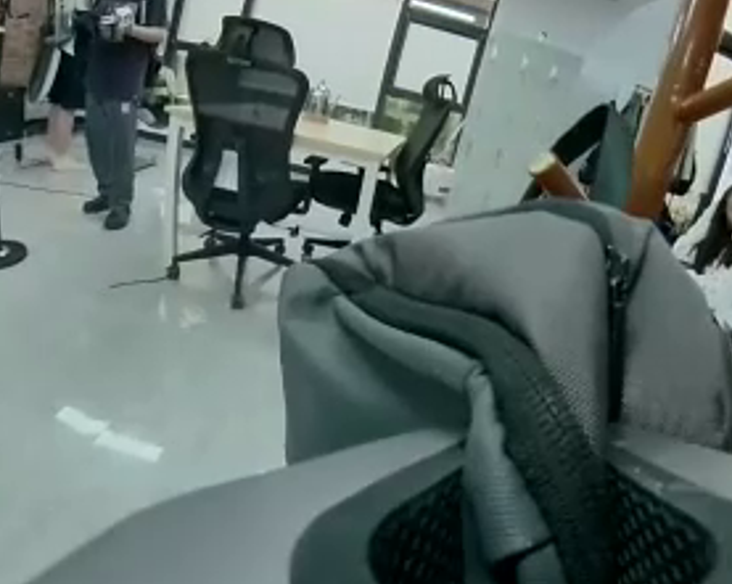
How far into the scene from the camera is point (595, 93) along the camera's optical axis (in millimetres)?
2950

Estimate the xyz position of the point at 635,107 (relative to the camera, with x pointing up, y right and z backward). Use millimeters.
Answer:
(1676, 2333, -2756)

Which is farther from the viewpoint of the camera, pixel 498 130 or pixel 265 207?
pixel 498 130

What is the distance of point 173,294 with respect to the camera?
5.835 ft

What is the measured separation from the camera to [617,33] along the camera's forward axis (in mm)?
2689

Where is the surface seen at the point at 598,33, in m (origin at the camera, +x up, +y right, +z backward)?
(2.412, 1.980, -2.741)

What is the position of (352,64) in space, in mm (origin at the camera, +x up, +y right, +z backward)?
(2246, -256, -3756)

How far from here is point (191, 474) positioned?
104.8 centimetres

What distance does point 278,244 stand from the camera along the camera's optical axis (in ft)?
7.281

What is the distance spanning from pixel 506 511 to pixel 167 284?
1.982 m

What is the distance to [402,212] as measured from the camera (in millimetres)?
2018

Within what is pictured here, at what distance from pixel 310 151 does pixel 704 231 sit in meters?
1.639

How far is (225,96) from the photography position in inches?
56.79

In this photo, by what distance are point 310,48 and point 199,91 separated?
2.855m

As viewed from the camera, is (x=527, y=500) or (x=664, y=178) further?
(x=664, y=178)

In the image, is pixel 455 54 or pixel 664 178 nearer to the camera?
pixel 664 178

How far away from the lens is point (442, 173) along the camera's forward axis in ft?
11.661

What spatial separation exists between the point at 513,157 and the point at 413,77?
137.5cm

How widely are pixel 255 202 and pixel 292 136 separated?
302 mm

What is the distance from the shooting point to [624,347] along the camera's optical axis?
0.296 feet

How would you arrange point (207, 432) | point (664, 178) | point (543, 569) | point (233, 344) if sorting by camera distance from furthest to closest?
point (233, 344)
point (207, 432)
point (664, 178)
point (543, 569)

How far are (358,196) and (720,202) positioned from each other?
1630 mm

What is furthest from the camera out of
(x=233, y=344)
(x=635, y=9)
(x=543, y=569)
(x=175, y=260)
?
(x=635, y=9)
